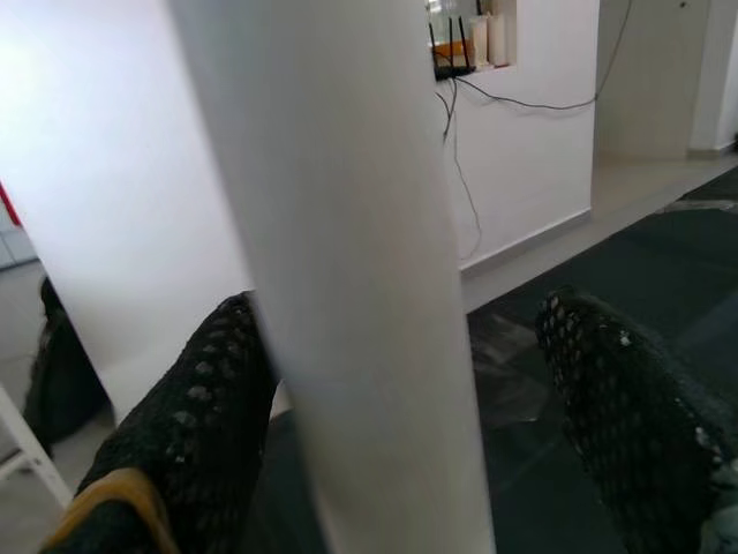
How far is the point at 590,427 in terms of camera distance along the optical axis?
2.95 inches

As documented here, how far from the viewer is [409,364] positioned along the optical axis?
7.5cm

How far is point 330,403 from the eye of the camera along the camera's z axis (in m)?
0.076

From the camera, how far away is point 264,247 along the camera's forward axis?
0.223ft

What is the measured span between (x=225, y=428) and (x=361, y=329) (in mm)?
24

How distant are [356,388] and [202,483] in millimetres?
26

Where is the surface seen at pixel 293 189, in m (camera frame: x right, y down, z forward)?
(-0.010, -0.011, 0.062)

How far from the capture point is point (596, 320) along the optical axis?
0.079 metres

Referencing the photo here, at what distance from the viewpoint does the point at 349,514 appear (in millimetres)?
84

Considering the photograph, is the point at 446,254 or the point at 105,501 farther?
the point at 446,254

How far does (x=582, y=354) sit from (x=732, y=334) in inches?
14.32

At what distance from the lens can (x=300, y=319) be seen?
7.1 cm

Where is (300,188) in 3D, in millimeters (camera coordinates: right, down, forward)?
(-9, -11, 62)

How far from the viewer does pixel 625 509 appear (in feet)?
0.219

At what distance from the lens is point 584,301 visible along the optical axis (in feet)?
0.279

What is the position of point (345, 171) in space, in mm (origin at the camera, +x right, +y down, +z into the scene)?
(-3, -13, 61)

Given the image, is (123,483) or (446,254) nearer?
(123,483)

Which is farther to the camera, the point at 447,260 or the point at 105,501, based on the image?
the point at 447,260

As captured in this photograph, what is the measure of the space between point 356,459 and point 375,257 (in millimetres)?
36
